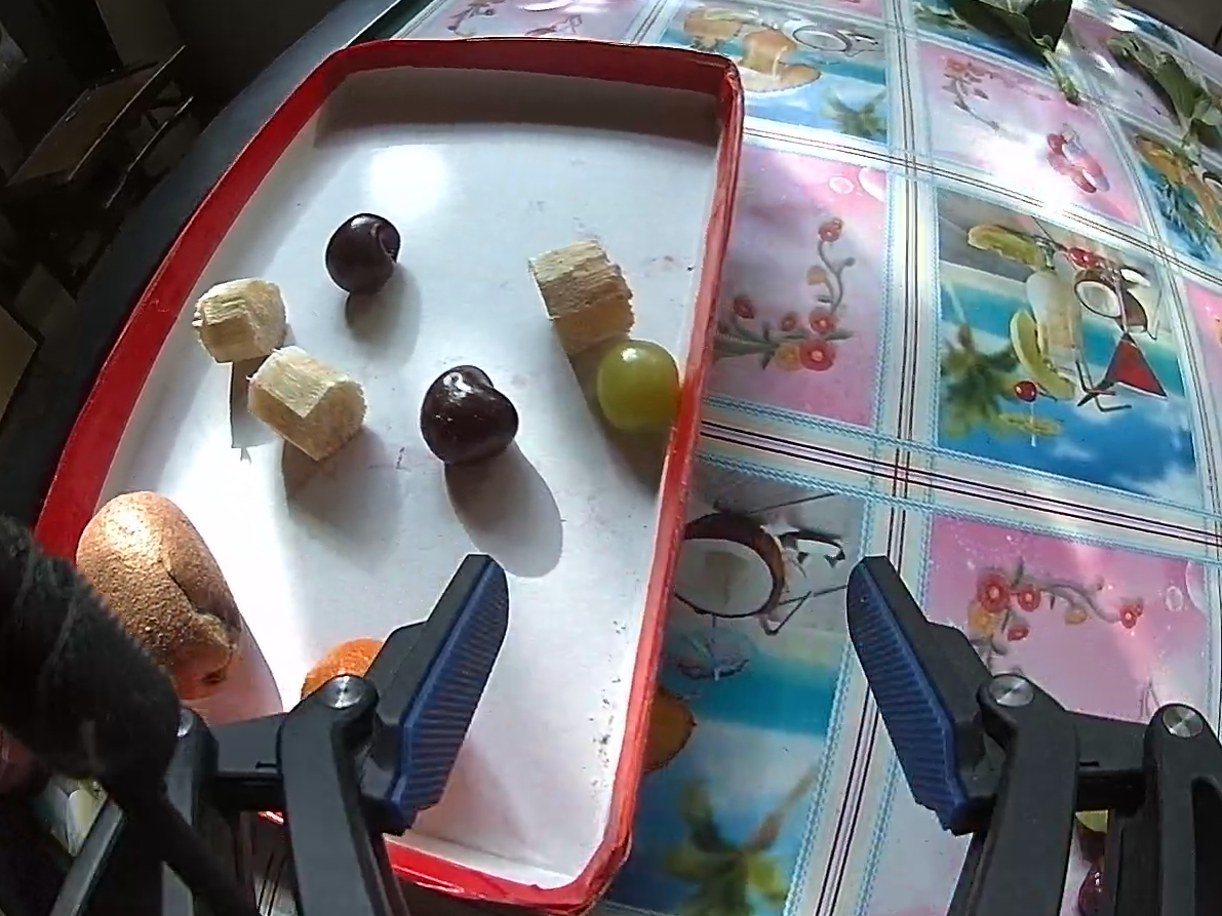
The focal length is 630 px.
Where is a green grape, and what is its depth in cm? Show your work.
Pixel: (639, 382)
Endpoints: (638, 342), (638, 429)
Size in pixels = 429 − 342 = 87 px
Actual size ≈ 2.4 cm
Distance = focal length × actual size ÷ size in pixels = 630 × 2.4 ÷ 87 = 17.4 cm
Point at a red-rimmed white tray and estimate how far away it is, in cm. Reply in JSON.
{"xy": [698, 364], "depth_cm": 16.5}
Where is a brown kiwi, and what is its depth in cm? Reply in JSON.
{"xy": [147, 569], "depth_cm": 11.6}
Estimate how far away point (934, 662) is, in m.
0.082
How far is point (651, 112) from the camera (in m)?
0.258
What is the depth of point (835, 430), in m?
0.193
